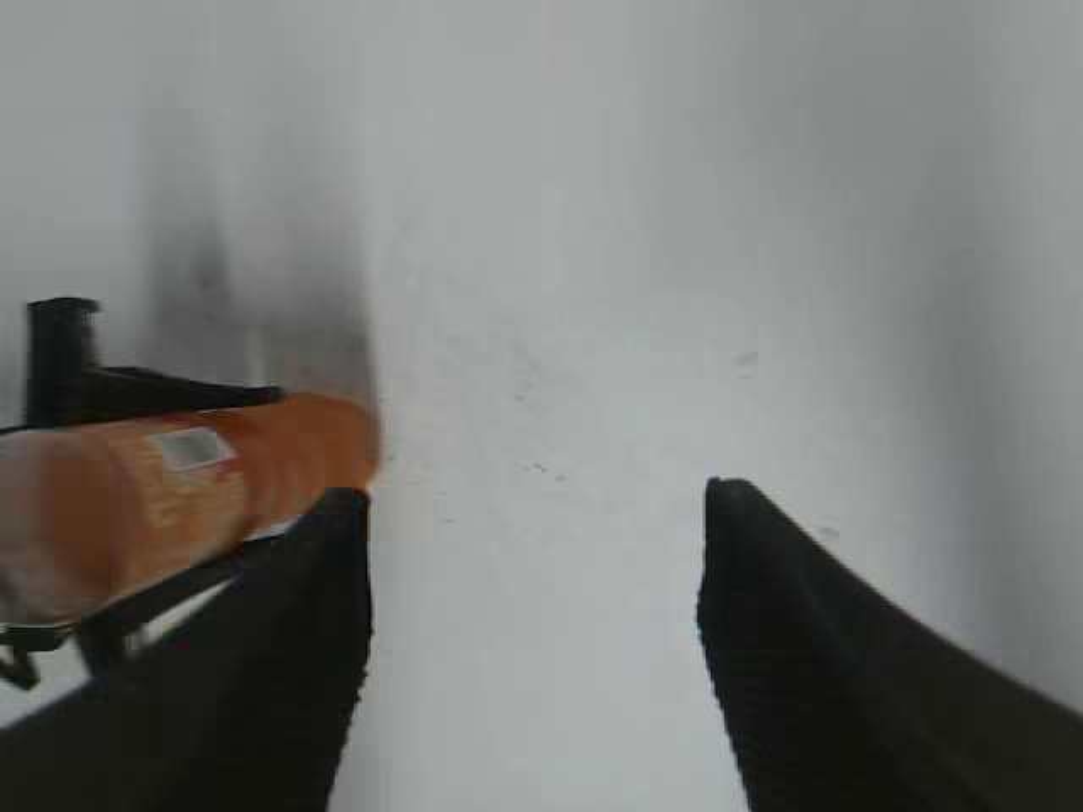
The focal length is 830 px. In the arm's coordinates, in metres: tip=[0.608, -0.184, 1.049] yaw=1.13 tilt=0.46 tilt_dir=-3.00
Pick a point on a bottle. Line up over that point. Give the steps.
Bottle: at (188, 484)
Going straight down, the gripper lands at: (680, 404)
Gap right in the picture ≈ -0.159 m
Gap up in the picture ≈ -0.021 m
Picture right, in the arm's axes = (cos(yaw), sin(yaw)) = (cos(1.13), sin(1.13)) = (0.427, 0.904)
Picture up, in the arm's axes = (-sin(yaw), cos(yaw)) = (-0.904, 0.427)
Move = gap right × picture right + gap up × picture up = -0.159 × (0.427, 0.904) + (-0.021) × (-0.904, 0.427) = (-0.049, -0.153) m
New position = tip + move = (0.608, -0.184) + (-0.049, -0.153) = (0.559, -0.337) m
Length of the move = √((-0.049)² + (-0.153)²) = 0.161 m
Lined up before moving (within 0.02 m)? 0.161 ≥ 0.02, so no
